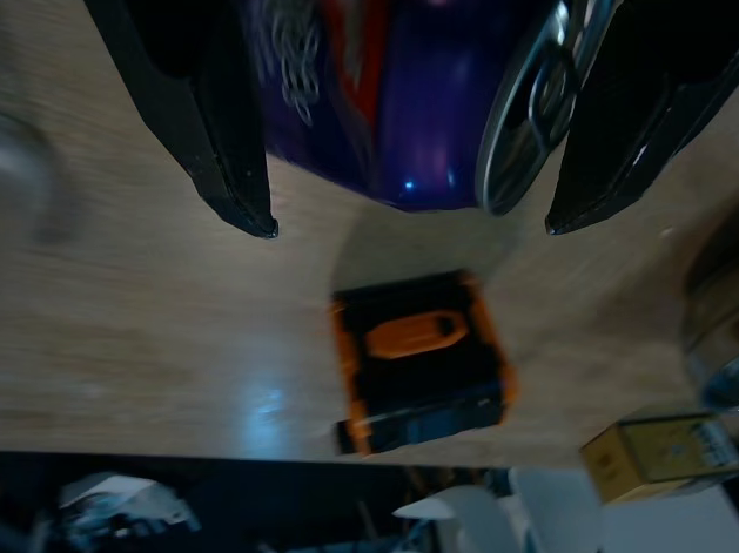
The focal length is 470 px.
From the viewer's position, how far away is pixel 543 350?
362 millimetres

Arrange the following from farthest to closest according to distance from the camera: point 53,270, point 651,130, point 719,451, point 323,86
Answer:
1. point 719,451
2. point 53,270
3. point 323,86
4. point 651,130

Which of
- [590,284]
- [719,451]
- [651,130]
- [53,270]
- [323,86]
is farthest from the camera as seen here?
[719,451]

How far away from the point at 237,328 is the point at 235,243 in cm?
7.3

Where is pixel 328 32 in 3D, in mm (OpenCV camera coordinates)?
(-12, -68, 131)

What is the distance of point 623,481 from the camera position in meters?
0.505

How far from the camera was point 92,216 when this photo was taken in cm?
20.1

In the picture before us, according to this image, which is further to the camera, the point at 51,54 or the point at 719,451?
the point at 719,451

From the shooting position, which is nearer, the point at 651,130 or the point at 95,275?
the point at 651,130

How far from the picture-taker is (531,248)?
26.4 centimetres

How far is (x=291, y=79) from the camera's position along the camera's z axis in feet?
0.446

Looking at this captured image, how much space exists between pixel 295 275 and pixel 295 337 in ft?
0.199

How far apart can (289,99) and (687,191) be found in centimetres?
22.0

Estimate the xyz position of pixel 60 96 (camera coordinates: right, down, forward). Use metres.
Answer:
(-0.107, -0.062, 0.162)

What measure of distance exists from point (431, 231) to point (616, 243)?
116 millimetres

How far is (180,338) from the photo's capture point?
0.915 feet

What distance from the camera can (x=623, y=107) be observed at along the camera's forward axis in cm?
7.7

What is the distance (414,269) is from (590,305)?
142 mm

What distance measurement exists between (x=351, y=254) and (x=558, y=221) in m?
0.150

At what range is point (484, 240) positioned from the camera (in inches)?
9.97

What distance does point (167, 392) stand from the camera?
12.77 inches

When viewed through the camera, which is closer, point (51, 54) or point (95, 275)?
point (51, 54)

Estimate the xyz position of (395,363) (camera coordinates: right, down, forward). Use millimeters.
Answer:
(13, 43, 232)
